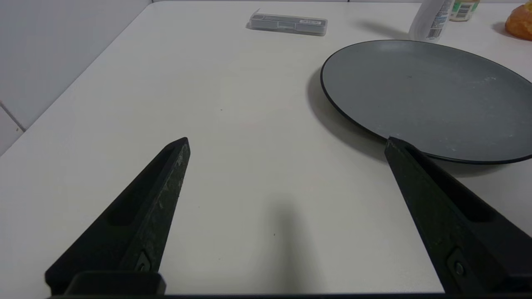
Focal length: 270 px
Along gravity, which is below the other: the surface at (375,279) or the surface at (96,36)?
the surface at (375,279)

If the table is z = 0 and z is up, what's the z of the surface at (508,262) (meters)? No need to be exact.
0.12m

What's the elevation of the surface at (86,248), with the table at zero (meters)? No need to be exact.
0.12m

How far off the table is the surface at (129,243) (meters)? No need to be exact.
0.12m

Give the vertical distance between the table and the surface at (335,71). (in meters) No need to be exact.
0.02m

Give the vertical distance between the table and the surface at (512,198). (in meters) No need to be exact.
0.00m

